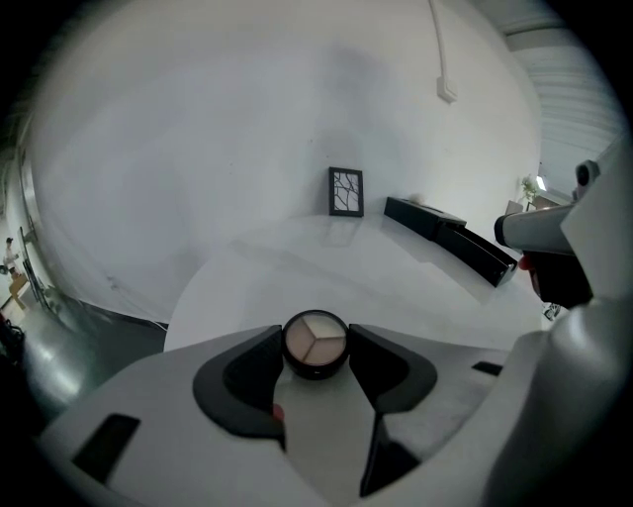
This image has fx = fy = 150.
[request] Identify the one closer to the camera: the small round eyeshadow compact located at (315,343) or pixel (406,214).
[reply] The small round eyeshadow compact located at (315,343)
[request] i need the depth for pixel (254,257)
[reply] 22.0 cm
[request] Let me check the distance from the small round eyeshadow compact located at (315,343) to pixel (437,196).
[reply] 74.9 cm
